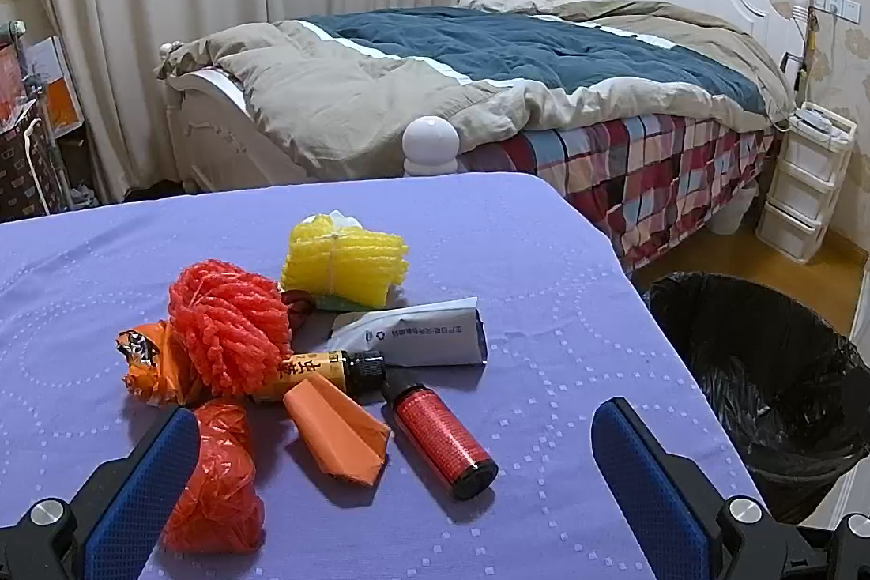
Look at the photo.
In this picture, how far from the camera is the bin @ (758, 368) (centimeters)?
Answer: Approximately 41.9 cm
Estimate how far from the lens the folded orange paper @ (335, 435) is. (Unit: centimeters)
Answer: Approximately 20.5 cm
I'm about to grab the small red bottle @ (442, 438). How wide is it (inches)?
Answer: Approximately 0.9 in
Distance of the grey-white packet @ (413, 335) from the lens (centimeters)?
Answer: Approximately 24.8 cm
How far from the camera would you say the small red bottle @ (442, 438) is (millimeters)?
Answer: Approximately 196 mm
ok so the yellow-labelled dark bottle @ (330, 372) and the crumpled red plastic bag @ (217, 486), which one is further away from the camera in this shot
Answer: The yellow-labelled dark bottle
